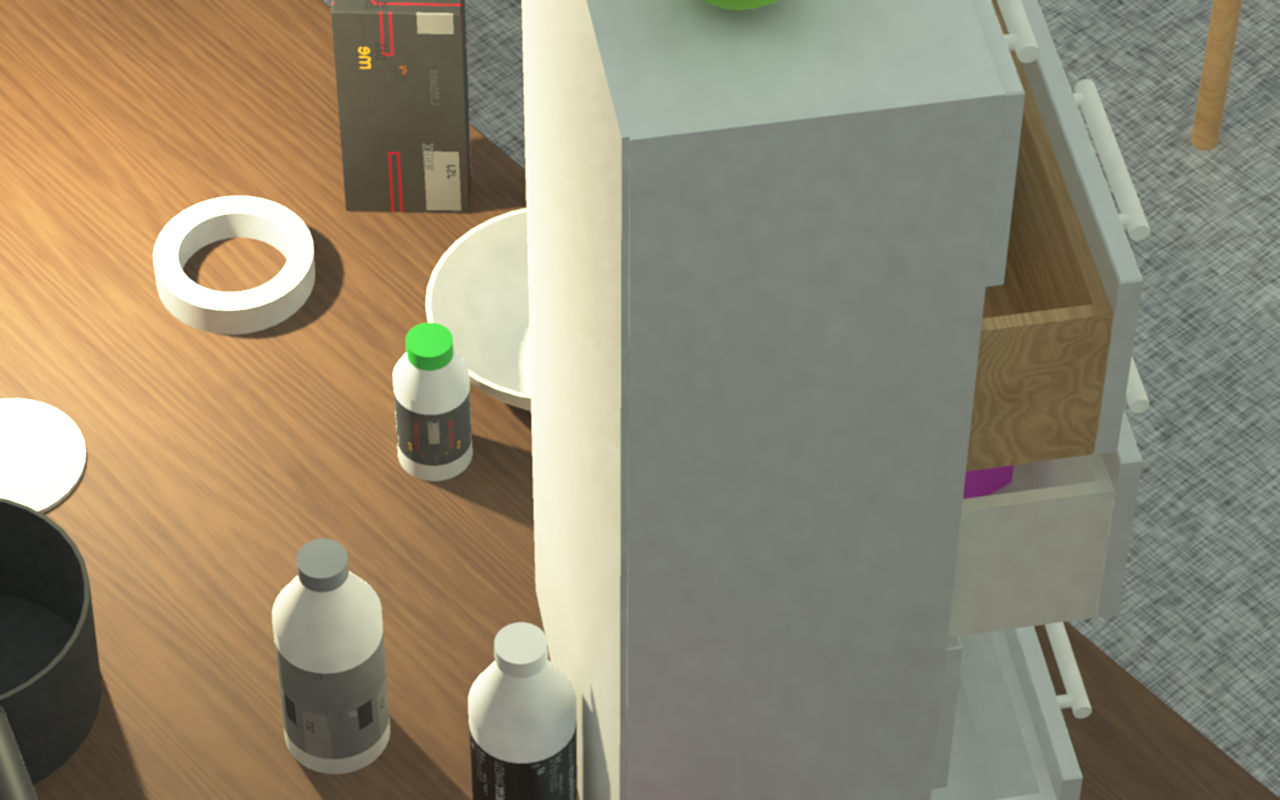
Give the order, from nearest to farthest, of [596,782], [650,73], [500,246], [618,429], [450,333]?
[650,73], [618,429], [596,782], [450,333], [500,246]

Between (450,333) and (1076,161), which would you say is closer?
(1076,161)

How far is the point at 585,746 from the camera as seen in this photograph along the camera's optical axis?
218.8 centimetres

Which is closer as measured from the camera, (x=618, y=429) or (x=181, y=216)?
(x=618, y=429)

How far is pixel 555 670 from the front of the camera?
7.044ft

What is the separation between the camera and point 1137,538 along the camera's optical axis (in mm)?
3468

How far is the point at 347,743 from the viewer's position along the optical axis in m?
2.255

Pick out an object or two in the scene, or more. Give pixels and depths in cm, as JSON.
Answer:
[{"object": "bottle", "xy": [523, 723], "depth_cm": 213.3}, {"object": "box", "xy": [403, 104], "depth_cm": 252.3}]

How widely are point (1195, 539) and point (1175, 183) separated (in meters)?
0.471

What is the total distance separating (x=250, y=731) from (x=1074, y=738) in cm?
50.7

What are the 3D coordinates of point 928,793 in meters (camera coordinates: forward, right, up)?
(2.083, 0.161, -0.219)

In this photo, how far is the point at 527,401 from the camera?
95.27 inches

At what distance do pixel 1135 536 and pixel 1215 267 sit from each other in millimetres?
366

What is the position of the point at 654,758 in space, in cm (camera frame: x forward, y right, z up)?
(201.2, 0.8, -19.3)

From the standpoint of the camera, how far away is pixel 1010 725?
219.1 centimetres

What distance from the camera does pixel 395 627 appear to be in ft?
7.718

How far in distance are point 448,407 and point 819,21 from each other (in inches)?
28.29

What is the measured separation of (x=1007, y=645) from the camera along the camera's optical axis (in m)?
2.206
